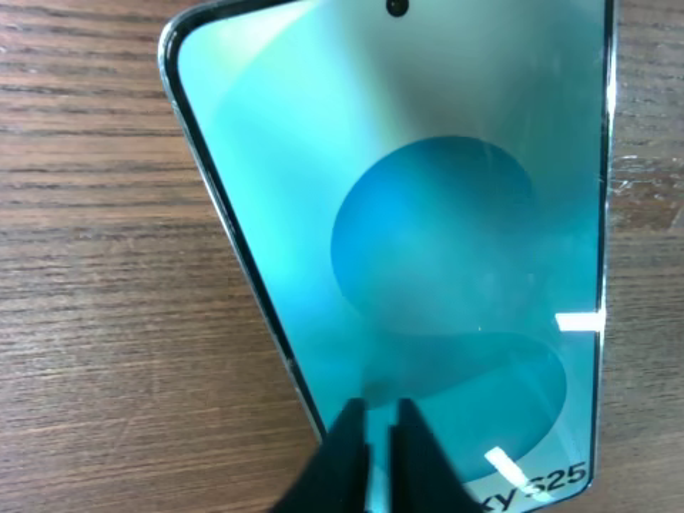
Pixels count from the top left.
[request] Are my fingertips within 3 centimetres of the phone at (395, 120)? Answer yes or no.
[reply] no
